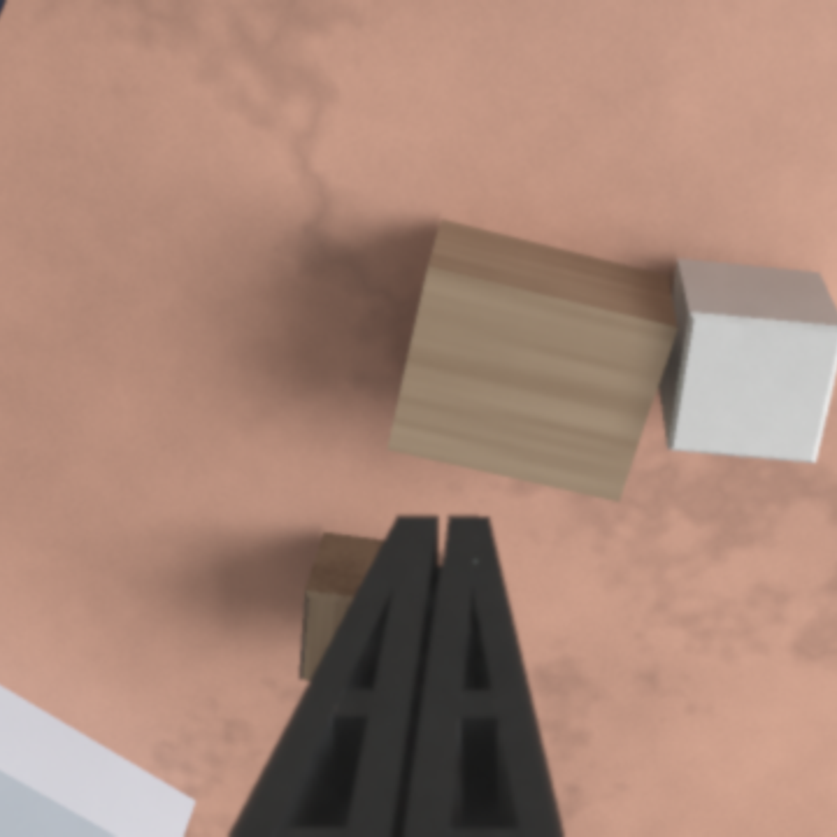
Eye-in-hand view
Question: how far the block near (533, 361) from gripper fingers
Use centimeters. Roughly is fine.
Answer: 10

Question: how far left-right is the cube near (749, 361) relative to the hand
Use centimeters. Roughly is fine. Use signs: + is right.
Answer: +5

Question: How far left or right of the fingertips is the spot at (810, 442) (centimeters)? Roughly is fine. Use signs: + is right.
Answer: +6

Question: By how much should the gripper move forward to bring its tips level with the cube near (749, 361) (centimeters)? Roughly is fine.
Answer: 10

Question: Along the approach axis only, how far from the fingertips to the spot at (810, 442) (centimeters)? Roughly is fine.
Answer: 9

